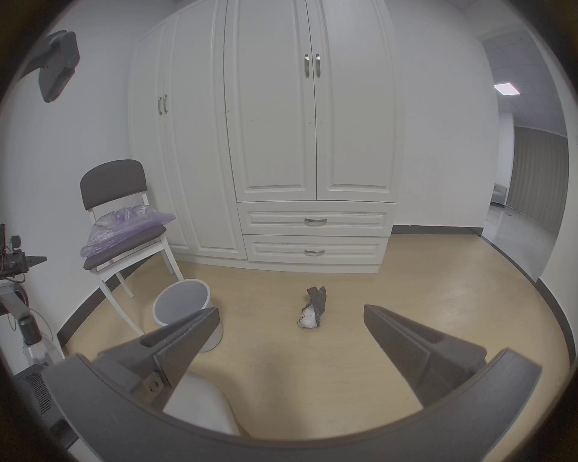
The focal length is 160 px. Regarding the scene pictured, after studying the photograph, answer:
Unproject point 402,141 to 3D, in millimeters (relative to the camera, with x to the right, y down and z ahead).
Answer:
(496, -395, 530)

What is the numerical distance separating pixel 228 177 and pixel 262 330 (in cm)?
72.9

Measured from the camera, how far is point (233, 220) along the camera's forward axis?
2.694 ft

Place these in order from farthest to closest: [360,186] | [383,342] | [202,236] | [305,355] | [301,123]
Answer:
[202,236]
[360,186]
[301,123]
[305,355]
[383,342]

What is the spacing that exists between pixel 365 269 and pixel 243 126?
0.998 m

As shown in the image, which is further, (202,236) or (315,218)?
(202,236)

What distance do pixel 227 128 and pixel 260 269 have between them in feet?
2.626

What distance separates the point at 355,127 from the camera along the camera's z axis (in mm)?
546

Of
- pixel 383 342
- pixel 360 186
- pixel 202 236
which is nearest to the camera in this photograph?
pixel 383 342

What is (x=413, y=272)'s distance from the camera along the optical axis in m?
0.835

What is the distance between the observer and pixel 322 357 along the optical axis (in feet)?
1.569

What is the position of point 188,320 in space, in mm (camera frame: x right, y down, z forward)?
(-52, 46, 65)

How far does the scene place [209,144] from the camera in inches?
25.56

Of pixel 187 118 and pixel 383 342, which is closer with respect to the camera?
pixel 383 342

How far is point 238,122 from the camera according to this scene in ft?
1.940

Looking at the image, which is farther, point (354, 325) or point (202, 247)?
point (202, 247)

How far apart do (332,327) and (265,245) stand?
534 mm

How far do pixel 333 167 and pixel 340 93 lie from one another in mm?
323

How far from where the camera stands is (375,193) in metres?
0.654

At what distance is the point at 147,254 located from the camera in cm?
50.8

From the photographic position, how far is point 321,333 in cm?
57.1

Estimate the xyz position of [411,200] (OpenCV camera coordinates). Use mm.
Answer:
(1075, -273, 1131)

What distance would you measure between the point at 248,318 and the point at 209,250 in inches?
20.73
